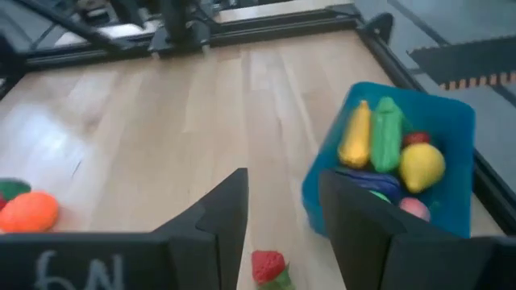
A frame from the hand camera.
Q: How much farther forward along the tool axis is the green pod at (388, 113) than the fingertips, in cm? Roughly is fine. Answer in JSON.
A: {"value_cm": 19}
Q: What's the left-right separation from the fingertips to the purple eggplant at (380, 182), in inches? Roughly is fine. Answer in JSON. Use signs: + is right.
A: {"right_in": 4}
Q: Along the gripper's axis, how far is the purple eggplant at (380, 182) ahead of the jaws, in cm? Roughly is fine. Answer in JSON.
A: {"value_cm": 14}
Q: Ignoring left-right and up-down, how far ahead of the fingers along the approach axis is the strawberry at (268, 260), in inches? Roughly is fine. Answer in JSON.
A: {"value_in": 3}
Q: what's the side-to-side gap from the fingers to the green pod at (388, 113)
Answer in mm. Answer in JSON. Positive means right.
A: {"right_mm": 137}
